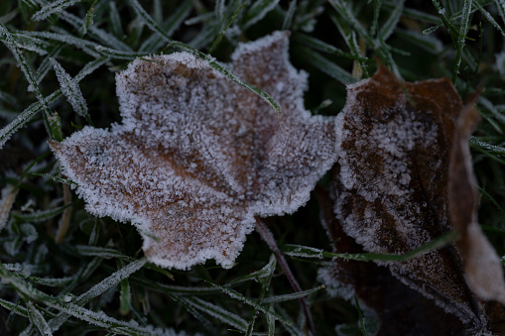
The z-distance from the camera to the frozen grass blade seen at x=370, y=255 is 0.175 meters.
